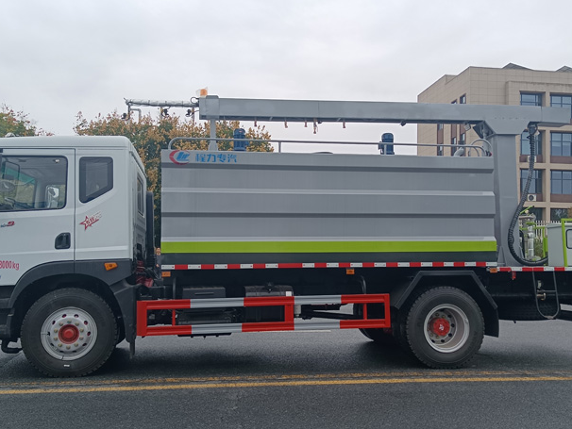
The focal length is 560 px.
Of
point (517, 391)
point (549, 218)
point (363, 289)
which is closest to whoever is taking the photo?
point (517, 391)

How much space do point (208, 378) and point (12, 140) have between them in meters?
3.55

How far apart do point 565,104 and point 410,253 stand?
44404mm

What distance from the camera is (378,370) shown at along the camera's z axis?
22.5 feet

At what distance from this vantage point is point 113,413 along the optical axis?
5.06m

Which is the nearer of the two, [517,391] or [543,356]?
[517,391]

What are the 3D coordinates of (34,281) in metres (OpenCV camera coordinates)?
(-2.86, 0.76, 6.35)

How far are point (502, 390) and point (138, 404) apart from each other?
12.4 ft

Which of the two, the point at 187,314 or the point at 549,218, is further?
the point at 549,218

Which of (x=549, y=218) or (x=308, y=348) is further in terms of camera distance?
(x=549, y=218)

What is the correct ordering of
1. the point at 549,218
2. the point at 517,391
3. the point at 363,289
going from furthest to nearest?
the point at 549,218 → the point at 363,289 → the point at 517,391

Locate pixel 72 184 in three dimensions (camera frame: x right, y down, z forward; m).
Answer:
(-2.48, -0.35, 6.50)

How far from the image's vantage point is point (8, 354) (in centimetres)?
766

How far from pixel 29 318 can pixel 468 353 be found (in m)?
5.24

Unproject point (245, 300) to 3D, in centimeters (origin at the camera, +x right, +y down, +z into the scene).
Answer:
(-49, 105, 680)

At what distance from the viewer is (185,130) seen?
27.1 metres

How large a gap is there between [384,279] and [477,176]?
1.77 metres

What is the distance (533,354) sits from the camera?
7.92 metres

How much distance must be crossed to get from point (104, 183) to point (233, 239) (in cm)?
165

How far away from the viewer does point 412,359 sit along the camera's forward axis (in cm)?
721

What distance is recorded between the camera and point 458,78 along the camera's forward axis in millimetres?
44948

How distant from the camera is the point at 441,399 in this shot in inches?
220

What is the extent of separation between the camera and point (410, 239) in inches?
278
